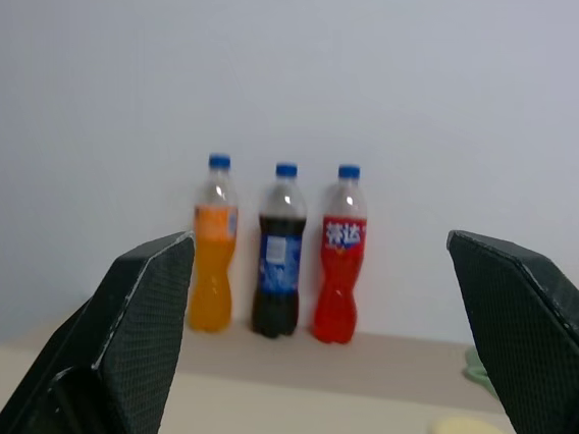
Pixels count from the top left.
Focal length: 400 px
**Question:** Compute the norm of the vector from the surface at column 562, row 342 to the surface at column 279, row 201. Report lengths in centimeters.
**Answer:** Around 50.0 centimetres

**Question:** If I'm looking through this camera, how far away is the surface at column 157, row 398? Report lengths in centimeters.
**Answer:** Around 7.6 centimetres

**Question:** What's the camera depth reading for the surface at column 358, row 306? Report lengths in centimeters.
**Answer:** Around 60.2 centimetres

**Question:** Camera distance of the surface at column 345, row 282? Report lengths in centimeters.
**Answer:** Around 56.5 centimetres

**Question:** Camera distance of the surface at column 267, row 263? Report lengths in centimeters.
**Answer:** Around 55.8 centimetres

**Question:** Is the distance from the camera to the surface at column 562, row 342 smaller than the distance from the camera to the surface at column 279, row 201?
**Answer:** Yes

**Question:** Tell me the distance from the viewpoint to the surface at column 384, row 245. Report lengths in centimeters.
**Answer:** Around 58.7 centimetres

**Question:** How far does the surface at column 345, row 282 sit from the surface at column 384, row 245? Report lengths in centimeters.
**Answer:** Around 8.2 centimetres

